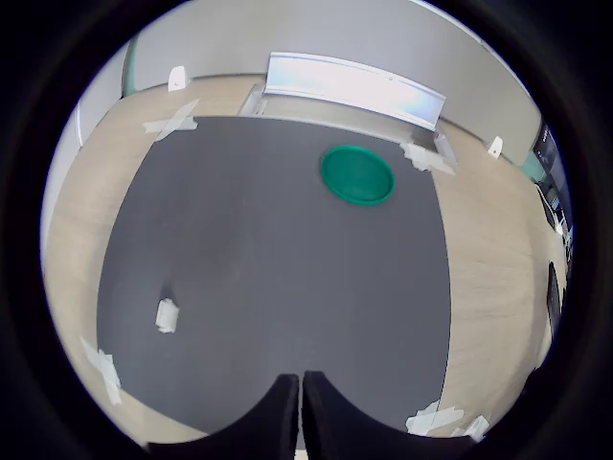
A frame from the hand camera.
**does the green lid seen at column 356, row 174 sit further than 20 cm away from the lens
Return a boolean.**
True

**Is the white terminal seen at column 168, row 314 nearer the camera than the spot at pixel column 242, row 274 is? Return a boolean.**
True

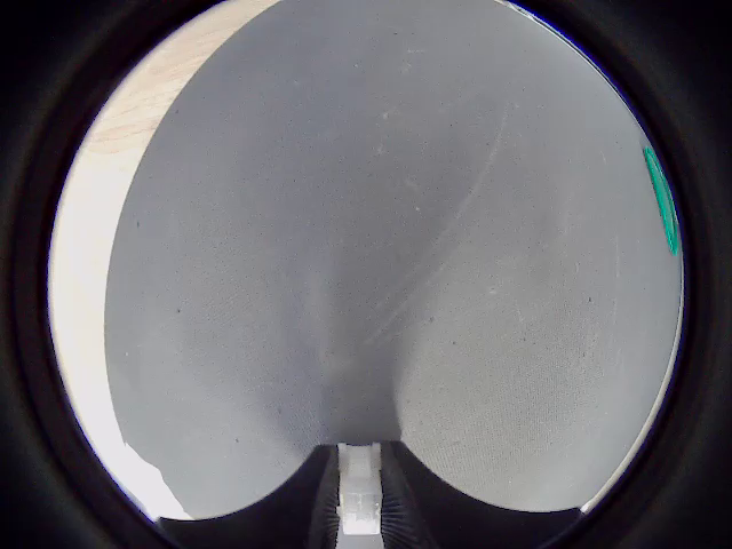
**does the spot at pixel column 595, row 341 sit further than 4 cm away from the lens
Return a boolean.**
True

